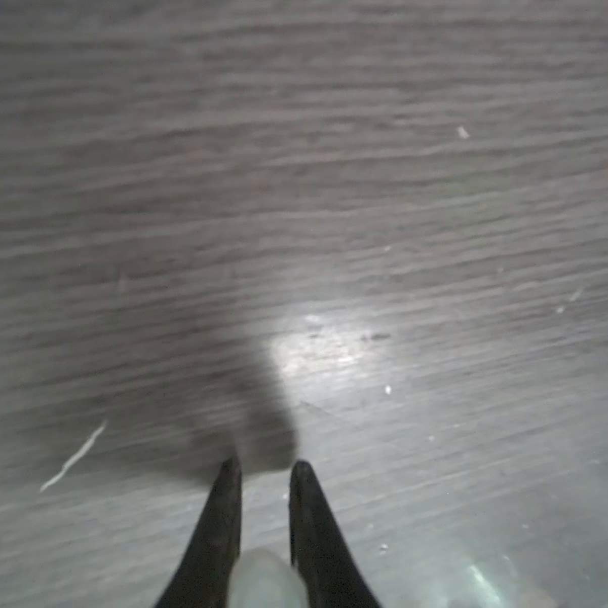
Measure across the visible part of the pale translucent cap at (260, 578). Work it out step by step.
Physical size: about 1.2 cm
Endpoints: (230, 578), (300, 578)
Size in the image = 300 - 230 = 70 px
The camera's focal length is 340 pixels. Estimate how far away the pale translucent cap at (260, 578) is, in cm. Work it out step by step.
Depth = focal length * physical size / size in the image = 340 * 1.2 / 70 = 5.8 cm
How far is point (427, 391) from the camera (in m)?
0.100
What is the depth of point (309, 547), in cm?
6.4
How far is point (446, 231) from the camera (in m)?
0.081
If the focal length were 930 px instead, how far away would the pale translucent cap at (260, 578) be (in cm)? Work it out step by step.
Depth = focal length * physical size / size in the image = 930 * 1.2 / 70 = 15.9 cm
